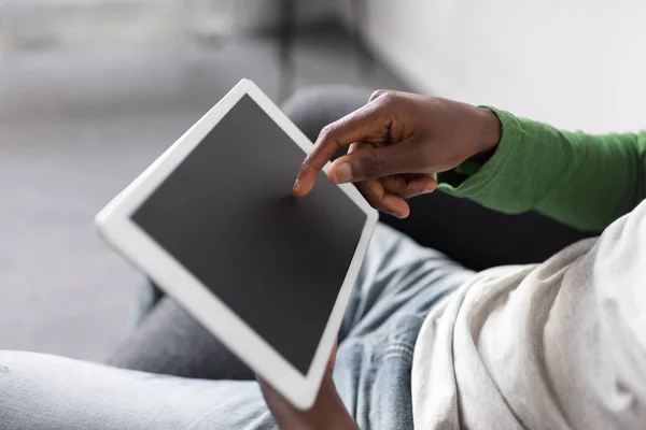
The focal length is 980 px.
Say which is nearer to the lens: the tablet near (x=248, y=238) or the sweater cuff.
The tablet
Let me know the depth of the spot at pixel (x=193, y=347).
94.9 centimeters
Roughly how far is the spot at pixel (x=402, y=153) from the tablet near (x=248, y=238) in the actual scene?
17.0 centimeters
